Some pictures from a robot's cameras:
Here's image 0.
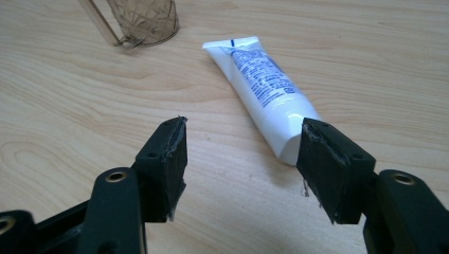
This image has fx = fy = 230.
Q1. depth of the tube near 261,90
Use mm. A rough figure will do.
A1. 160 mm

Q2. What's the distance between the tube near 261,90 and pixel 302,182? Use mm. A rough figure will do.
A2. 68 mm

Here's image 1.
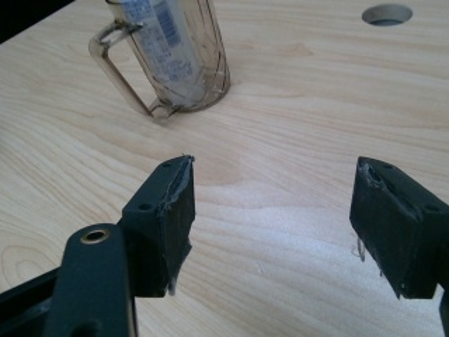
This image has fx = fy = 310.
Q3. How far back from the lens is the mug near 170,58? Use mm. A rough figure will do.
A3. 236 mm

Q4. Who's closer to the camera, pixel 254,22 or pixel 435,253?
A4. pixel 435,253

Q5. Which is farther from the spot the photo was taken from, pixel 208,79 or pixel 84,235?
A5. pixel 208,79

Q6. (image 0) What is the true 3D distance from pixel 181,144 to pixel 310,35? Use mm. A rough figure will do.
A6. 228 mm

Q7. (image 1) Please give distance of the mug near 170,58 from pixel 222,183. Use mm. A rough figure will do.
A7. 104 mm

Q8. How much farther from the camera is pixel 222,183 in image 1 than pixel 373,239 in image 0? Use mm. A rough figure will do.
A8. 154 mm

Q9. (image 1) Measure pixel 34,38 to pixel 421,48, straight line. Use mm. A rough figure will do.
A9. 545 mm

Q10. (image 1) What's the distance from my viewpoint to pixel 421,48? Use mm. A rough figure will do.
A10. 258 mm

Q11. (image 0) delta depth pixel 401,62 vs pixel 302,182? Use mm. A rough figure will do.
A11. 58 mm

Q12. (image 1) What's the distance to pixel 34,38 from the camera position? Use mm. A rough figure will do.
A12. 505 mm

